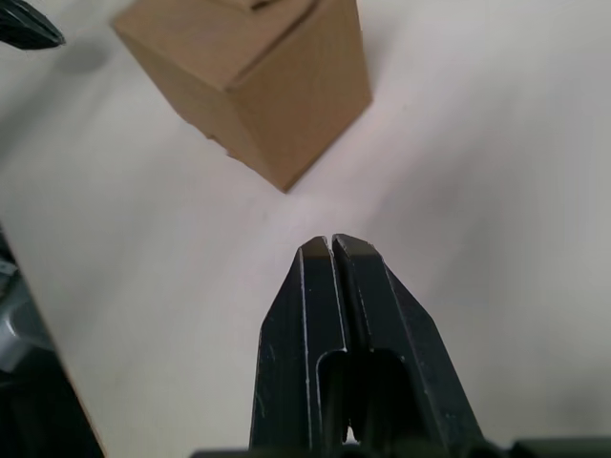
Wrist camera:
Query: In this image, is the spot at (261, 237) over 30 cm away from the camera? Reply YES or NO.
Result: NO.
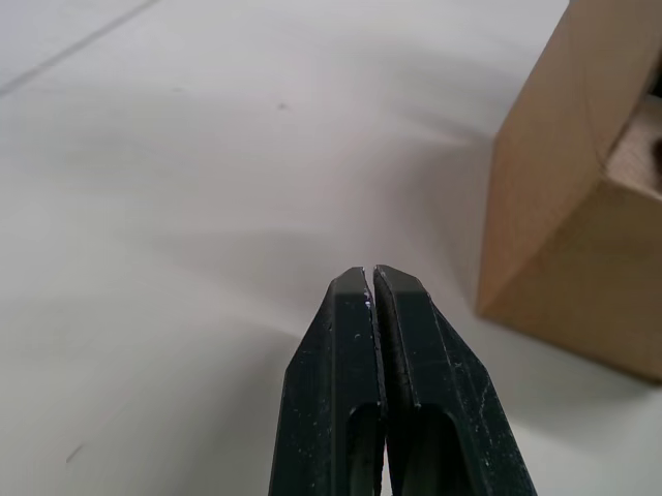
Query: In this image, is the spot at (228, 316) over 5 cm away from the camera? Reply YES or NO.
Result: YES.
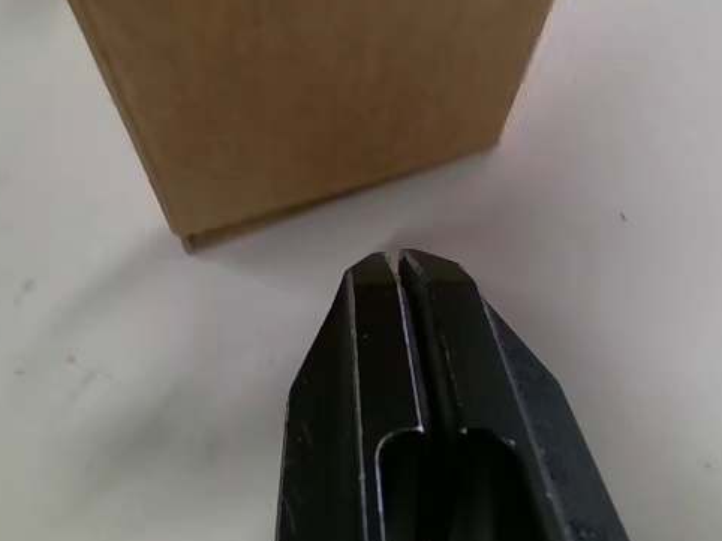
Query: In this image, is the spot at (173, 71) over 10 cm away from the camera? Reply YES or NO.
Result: NO.
